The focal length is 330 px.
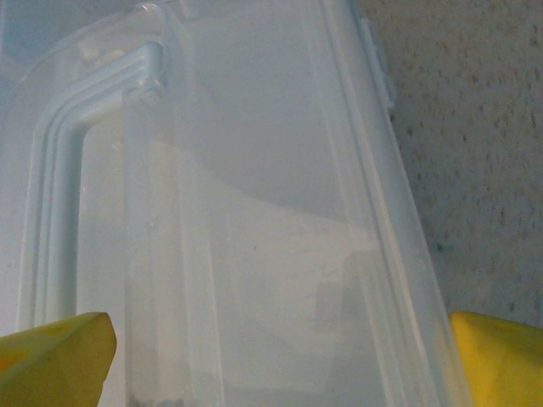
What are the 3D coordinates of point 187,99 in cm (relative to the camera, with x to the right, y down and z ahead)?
(-6.6, -8.4, 25.8)

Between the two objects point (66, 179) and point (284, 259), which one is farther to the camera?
point (66, 179)

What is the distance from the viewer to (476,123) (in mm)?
197

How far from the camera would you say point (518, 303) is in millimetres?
168

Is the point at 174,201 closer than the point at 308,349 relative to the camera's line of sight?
No

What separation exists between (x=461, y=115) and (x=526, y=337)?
16.4 cm

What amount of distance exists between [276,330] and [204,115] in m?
0.160

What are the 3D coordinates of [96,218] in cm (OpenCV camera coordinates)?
(-13.9, 0.9, 26.1)

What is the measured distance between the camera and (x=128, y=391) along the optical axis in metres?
0.212

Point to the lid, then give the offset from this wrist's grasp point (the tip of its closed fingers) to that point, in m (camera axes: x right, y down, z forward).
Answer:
(255,255), offset (-0.012, -0.004, 0.115)

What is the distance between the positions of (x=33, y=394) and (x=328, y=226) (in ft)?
0.512

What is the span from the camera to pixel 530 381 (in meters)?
0.063

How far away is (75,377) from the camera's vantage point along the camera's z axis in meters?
0.078

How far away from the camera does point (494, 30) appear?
0.209m

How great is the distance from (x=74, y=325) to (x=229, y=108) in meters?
0.191

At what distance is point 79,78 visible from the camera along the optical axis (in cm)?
30.1

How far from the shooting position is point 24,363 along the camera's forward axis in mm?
66
